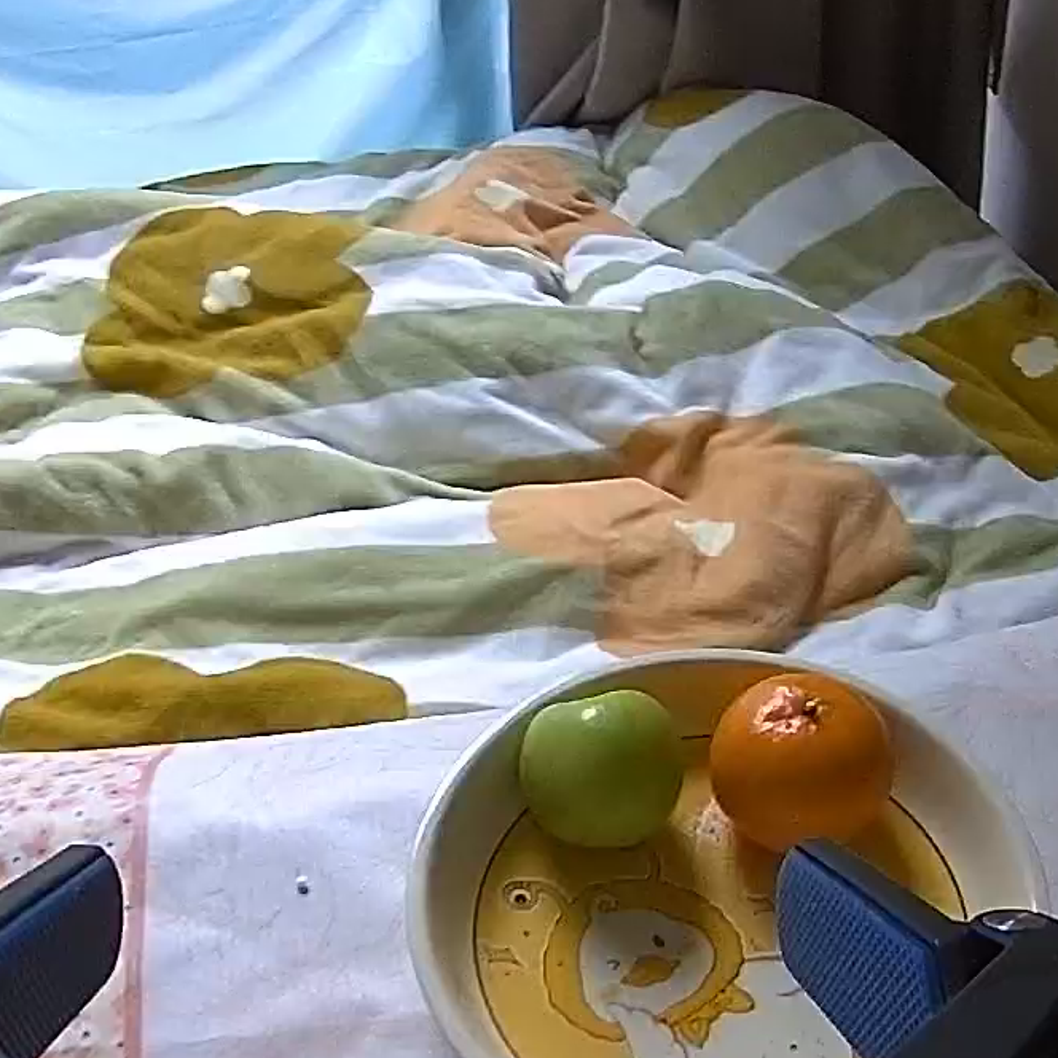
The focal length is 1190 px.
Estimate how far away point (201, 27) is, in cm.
138.6
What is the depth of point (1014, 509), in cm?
79.3
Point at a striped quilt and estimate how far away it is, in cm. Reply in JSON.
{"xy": [373, 438], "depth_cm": 88.7}
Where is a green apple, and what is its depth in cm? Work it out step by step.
Position in the image: (604, 762)
Edges: (521, 785), (684, 756)
Size in pixels = √((684 − 521)² + (785 − 756)²) = 166 px
Real size ≈ 5.4 cm
Distance = focal length × real size ÷ size in pixels = 1190 × 5.4 ÷ 166 = 38.7 cm
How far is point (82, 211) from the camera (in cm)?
110.4
